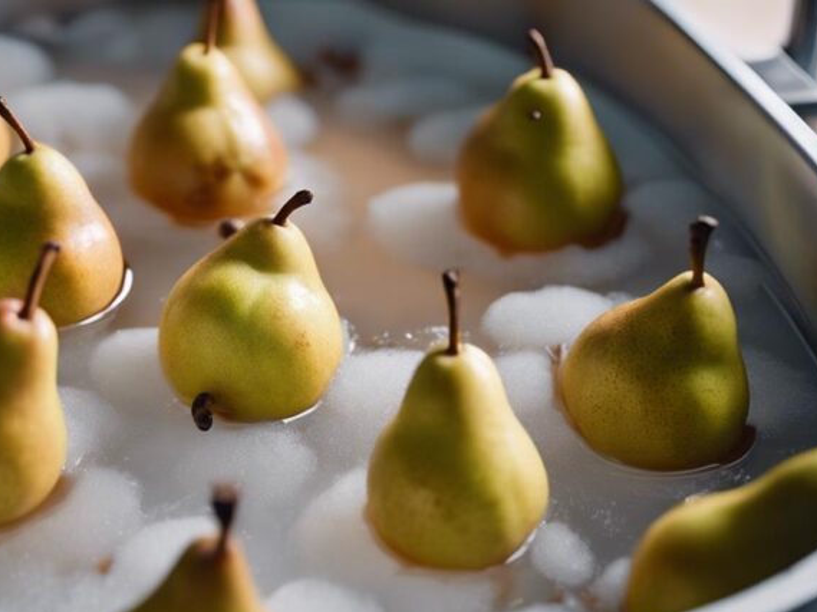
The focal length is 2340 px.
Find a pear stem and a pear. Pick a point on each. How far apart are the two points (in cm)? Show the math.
Pear stem: pixel (453, 309), depth ~ 77.2 cm
Pear: pixel (455, 464), depth ~ 78.2 cm
Offset in the image plane ~ 5.2 cm
Depth offset = 78.2 - 77.2 = 1.0 cm
Total distance = sqrt(offset in the image plane**2 + depth offset**2) = sqrt(5.2**2 + 1.0**2) = 5.3 cm
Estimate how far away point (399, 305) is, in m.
0.942
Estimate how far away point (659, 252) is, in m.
0.977
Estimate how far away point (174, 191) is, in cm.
98.6
